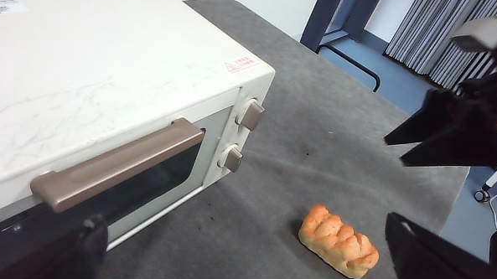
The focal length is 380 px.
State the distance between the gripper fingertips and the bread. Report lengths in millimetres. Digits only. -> 403
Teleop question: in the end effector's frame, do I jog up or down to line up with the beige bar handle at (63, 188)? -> down
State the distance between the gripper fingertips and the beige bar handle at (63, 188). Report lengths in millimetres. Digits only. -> 170
